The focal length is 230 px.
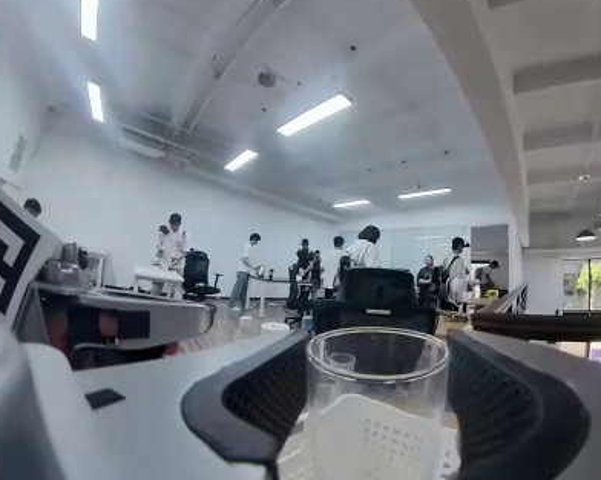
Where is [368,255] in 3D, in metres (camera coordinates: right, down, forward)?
(0.645, 0.155, 2.178)

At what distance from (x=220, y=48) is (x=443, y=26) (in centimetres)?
308.8

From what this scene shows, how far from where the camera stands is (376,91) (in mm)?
2822

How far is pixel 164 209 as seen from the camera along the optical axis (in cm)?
559.4

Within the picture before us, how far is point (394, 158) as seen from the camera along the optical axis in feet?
14.985

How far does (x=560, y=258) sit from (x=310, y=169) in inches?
264.63

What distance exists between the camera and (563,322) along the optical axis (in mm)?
394

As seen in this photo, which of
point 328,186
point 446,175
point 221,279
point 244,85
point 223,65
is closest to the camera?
point 223,65

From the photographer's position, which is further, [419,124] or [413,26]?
[419,124]

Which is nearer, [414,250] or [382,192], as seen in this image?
[414,250]

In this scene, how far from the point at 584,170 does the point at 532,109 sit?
2292 millimetres

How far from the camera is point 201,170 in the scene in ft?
19.290

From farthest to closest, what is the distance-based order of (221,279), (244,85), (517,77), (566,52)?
(221,279)
(244,85)
(517,77)
(566,52)

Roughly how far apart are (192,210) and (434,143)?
5.735 metres

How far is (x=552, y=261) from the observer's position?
10.702ft

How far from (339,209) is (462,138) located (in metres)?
4.305

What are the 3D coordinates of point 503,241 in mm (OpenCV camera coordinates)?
(4147, 104, 3618)

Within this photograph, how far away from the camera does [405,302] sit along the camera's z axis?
2.729 feet

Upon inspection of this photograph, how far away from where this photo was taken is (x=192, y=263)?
5.189 meters

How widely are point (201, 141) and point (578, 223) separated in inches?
366.78

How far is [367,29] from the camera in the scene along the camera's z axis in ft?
6.279

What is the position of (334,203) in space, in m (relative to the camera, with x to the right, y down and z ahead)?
(0.984, -1.084, 6.801)

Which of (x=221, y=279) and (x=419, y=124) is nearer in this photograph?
(x=419, y=124)
